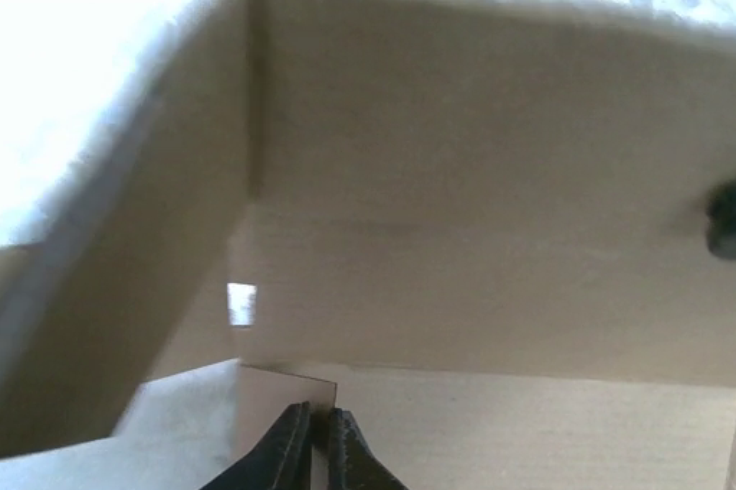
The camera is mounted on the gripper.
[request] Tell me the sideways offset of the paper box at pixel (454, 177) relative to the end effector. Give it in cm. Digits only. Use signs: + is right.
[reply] 2.1
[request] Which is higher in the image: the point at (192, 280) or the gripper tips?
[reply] the point at (192, 280)
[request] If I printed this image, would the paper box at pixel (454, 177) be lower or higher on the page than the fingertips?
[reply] higher
